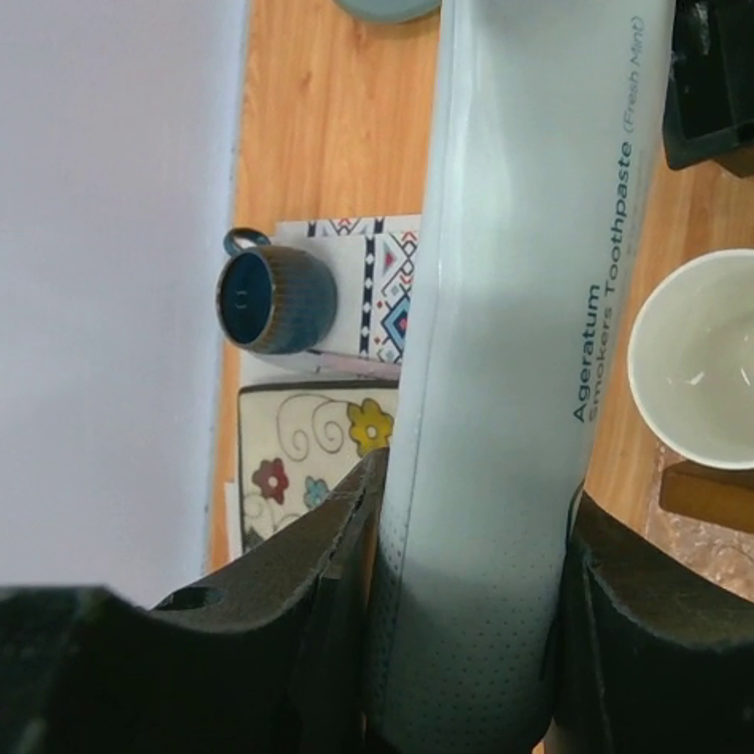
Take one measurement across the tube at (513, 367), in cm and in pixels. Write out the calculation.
Actual size: about 2.6 cm
Edge pixels: (404, 354), (605, 379)
Size in the image = sqrt((605 - 404)^2 + (379 - 354)^2) = 203 px
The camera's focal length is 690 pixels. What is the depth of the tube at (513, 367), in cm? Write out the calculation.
Distance from the camera = focal length * actual size / size in the image = 690 * 2.6 / 203 = 8.8 cm
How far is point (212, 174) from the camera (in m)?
0.643
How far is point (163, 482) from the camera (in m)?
0.661
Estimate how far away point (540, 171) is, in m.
0.082
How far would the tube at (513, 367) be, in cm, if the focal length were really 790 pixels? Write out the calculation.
Distance from the camera = focal length * actual size / size in the image = 790 * 2.6 / 203 = 10.1 cm
